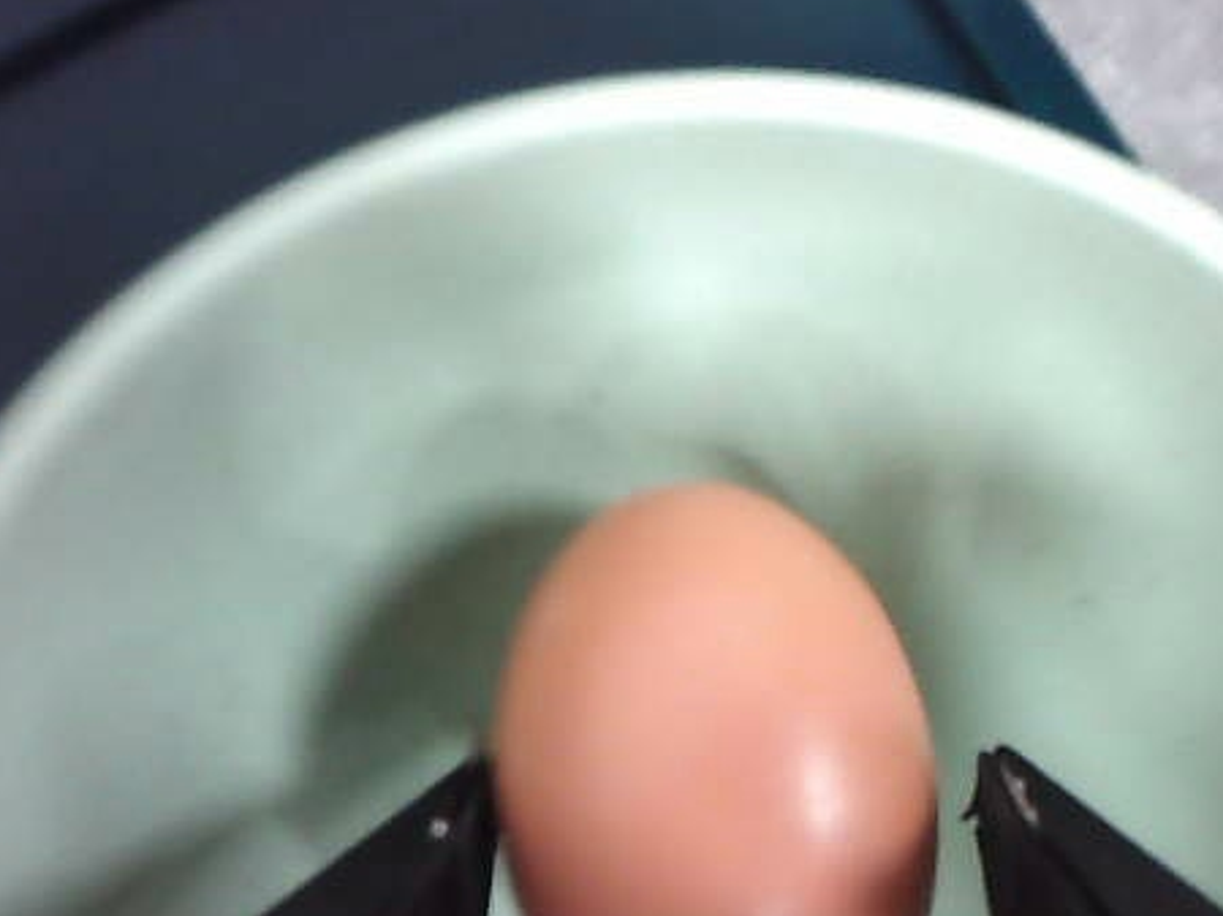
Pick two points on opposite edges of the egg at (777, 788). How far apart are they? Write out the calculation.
Actual size ≈ 3.9 cm
Opposite edges: (502, 830), (932, 766)
Apparent size = √((932 - 502)² + (830 - 766)²) = 435 px
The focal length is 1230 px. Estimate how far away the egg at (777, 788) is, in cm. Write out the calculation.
Depth = focal length · actual size / apparent size = 1230 · 3.9 / 435 = 11.0 cm
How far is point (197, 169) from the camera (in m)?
0.150
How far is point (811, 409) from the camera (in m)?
0.138
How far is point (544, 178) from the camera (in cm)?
10.1
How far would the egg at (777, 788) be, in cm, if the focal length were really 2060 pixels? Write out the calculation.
Depth = focal length · actual size / apparent size = 2060 · 3.9 / 435 = 18.5 cm
